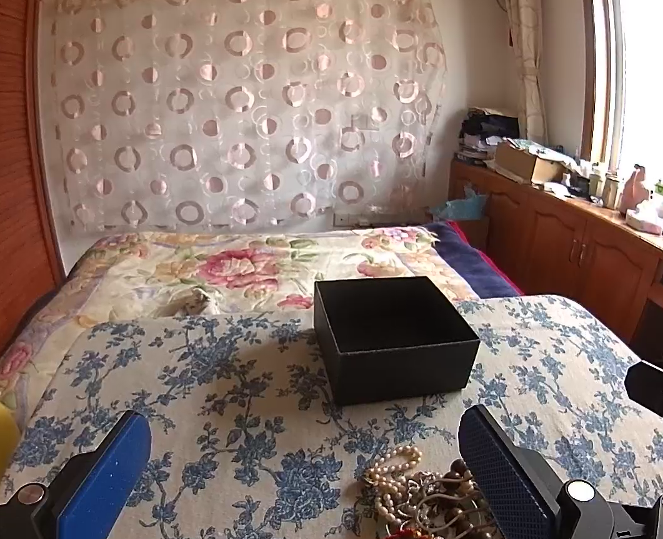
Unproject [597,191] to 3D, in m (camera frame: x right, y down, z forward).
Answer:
(1.305, -0.412, 1.536)

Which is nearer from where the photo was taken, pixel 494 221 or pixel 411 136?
pixel 494 221

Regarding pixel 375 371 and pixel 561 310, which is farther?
pixel 561 310

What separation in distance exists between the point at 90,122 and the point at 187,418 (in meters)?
2.10

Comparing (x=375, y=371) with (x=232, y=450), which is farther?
(x=375, y=371)

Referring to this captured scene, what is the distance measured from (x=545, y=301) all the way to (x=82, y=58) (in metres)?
2.31

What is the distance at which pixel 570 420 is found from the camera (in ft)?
0.95

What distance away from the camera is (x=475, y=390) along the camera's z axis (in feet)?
1.09

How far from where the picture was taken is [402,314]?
424 millimetres

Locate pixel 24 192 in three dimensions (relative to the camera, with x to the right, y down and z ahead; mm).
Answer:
(-944, -268, 901)

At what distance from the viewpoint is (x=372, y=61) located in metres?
1.95

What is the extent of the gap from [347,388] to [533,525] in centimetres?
24.8

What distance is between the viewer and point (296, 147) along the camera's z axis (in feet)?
6.83

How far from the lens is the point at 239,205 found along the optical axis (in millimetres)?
2133

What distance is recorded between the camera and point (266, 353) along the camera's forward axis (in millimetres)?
375

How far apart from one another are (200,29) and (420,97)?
1.30 m

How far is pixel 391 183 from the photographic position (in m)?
2.25

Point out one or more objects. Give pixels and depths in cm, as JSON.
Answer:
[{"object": "floral quilt", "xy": [257, 266], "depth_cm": 125.4}]
